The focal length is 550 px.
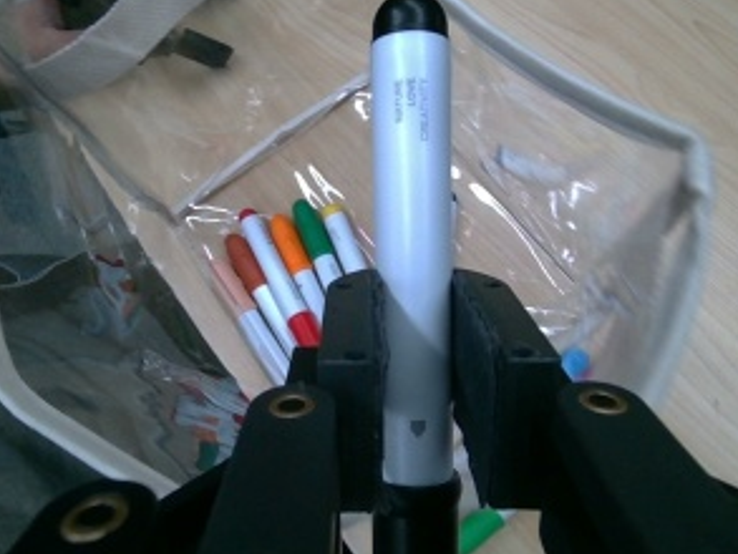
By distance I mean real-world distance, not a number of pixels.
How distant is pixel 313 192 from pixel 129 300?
168 millimetres

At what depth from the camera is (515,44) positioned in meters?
0.164

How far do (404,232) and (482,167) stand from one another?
29.5cm

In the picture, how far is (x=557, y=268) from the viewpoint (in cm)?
35.6

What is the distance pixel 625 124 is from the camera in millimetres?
154

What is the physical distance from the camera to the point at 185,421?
0.360 metres

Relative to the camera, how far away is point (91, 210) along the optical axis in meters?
0.431

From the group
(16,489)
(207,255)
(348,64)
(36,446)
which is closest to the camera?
(16,489)

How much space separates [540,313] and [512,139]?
12.7 centimetres

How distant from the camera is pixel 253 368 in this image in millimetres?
355

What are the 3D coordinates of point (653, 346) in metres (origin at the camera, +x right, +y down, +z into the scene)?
(0.076, 0.018, 0.145)

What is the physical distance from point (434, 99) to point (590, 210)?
11.50 inches

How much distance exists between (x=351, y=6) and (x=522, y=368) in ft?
1.420

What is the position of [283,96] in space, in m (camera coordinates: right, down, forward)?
(-0.066, -0.138, 0.419)

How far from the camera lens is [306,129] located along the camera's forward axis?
408 millimetres

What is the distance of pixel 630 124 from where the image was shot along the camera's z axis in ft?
0.500

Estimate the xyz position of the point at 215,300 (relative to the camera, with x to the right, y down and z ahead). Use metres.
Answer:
(-0.105, 0.016, 0.373)

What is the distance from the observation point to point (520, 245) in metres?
0.362

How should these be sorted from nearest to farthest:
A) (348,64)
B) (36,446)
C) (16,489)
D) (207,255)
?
(16,489) → (36,446) → (207,255) → (348,64)

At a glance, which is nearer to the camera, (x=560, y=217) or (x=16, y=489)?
(x=16, y=489)

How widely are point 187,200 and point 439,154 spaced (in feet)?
1.063

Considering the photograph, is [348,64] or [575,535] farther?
[348,64]
